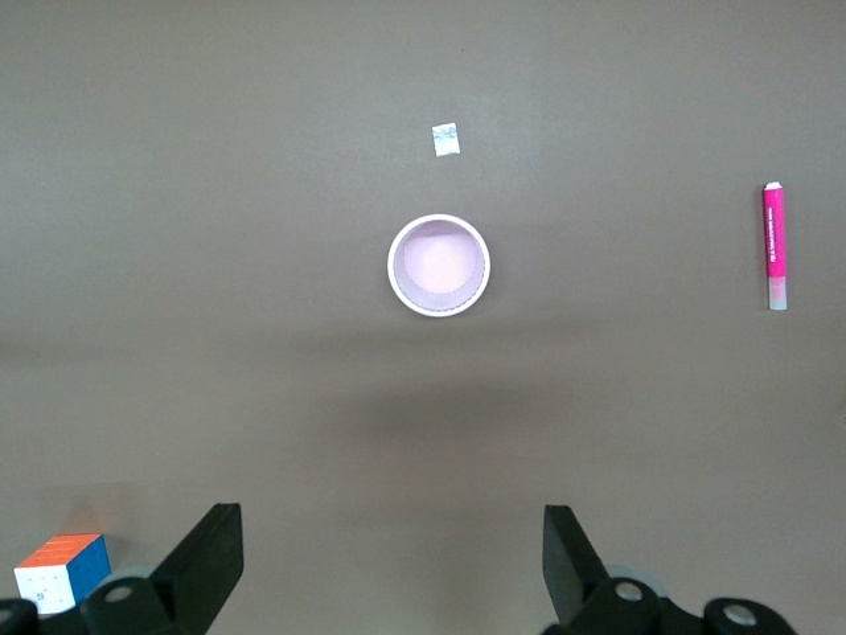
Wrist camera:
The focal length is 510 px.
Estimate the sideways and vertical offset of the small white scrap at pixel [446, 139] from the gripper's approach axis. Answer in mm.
Go 29mm to the right and 216mm up.
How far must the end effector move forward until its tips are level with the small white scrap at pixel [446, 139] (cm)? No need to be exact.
Around 37cm forward.
